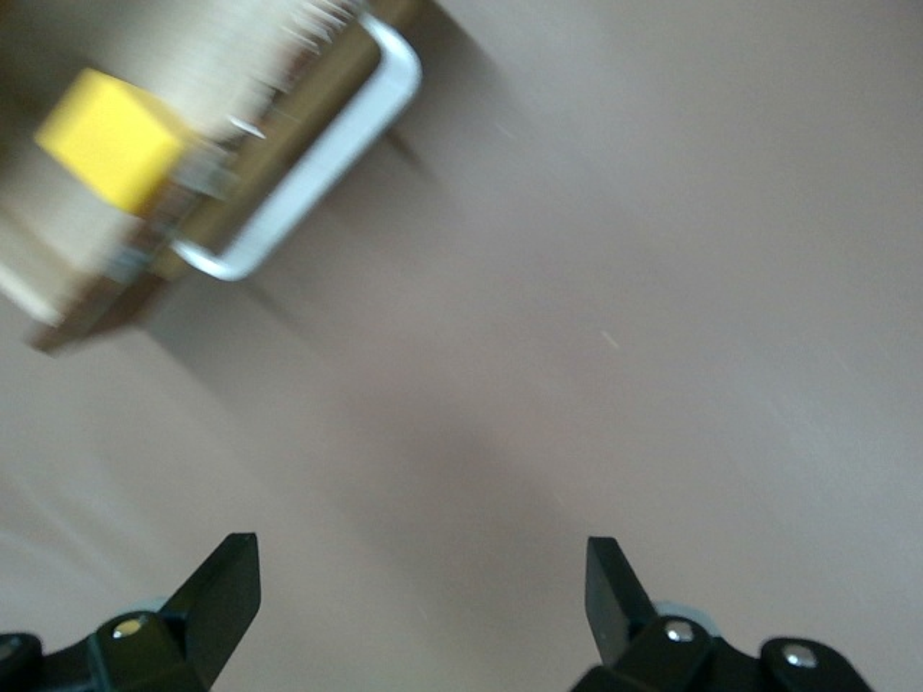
Operator: Imagine wiping the image blank with a sideways stroke beginning at the left border. Does the yellow block at (110, 130) vanish ahead of the centre point?
Robot: yes
Operator: If the robot grabbed the handle when it meant to grab the yellow block at (110, 130), did it err to the right or left?
Robot: right
